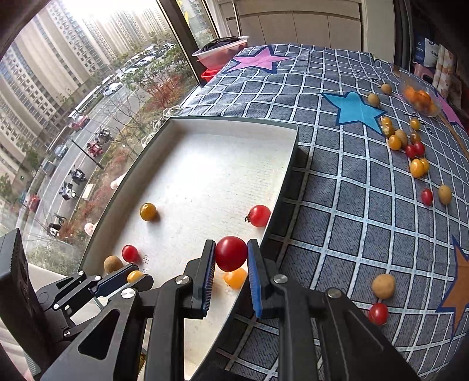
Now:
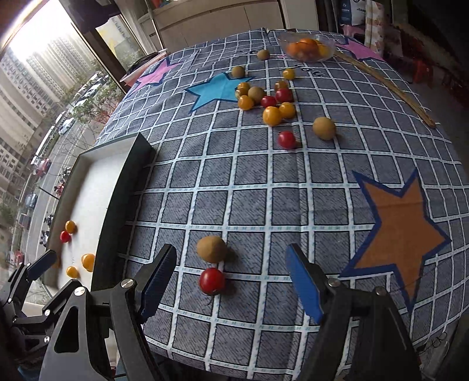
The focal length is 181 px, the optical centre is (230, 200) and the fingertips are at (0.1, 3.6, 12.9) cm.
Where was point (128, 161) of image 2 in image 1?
[291, 158]
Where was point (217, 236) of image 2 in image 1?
[386, 274]
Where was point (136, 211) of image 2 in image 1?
[288, 225]
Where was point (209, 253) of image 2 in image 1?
[389, 290]
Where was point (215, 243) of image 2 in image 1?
[393, 282]
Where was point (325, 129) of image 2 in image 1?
[447, 197]
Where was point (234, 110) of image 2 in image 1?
[382, 144]
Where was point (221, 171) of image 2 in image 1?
[384, 209]
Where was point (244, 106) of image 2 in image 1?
[393, 145]
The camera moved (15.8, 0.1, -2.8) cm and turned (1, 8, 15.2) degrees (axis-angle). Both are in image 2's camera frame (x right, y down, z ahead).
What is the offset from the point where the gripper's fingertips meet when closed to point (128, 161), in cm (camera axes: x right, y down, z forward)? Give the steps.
Match in image 1: (291, 158)
Lens distortion: too large to triangulate
Estimated depth ≈ 20.7 cm
Right of the camera ≈ -13.3 cm
Down from the camera ≈ -5.1 cm
From the fingertips = (right, down, depth) − fingertips = (-13.3, -5.1, 20.7) − (0.1, 3.6, 12.9) = (-13.4, -8.7, 7.8) cm
Between the fingers? no
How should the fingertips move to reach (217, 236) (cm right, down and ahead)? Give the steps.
Match in image 1: (386, 274)
Lens distortion: too large to triangulate
Estimated depth ≈ 15.1 cm
Right of the camera = (x − centre x) × depth / focal length = (217 − 230) × 15.1 / 181 = -1.1 cm
Down from the camera = (y − centre y) × depth / focal length = (236 − 200) × 15.1 / 181 = 3.0 cm
From the fingertips = (right, down, depth) − fingertips = (-1.1, 3.0, 15.1) − (0.1, 3.6, 12.9) = (-1.2, -0.6, 2.2) cm
Between the fingers? no
